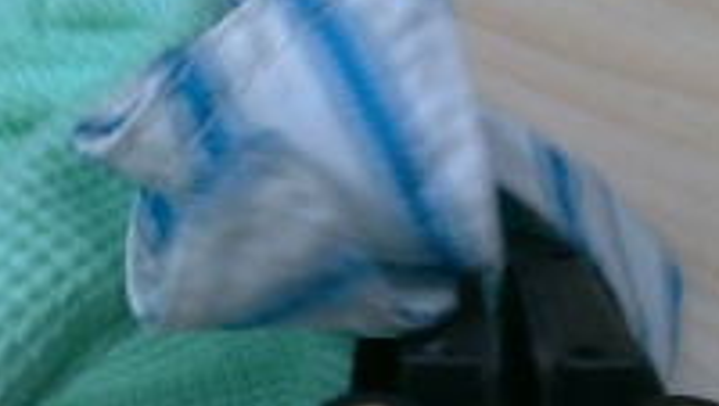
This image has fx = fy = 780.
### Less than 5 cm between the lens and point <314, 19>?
Nope

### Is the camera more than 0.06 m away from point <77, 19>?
Yep

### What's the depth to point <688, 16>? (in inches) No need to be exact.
6 in or so.

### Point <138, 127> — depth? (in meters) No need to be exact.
That's 0.09 m.

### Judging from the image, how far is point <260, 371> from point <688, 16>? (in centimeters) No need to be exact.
Looks like 11 cm.

